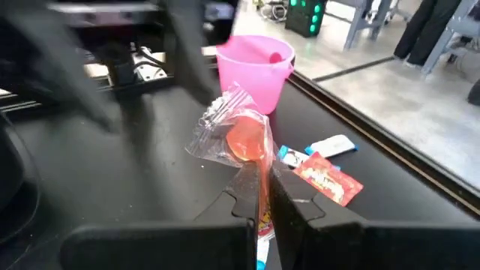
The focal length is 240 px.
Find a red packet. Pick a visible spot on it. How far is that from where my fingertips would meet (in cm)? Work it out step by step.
Where the fingertips would meet: pixel (263, 174), depth ≈ 10.9 cm
Red packet: pixel (339, 187), depth ≈ 34.2 cm
Forward = object depth − fingertip depth = 34.2 − 10.9 = 23.3 cm
Right of the fingertips ≈ 13.0 cm
Down from the fingertips ≈ 5.8 cm
Distance = √(forward² + right² + down²) = √(23.3² + 13.0² + 5.8²) = 27.3 cm
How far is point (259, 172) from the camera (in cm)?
9.3
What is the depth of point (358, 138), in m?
0.444
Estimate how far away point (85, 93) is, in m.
0.097
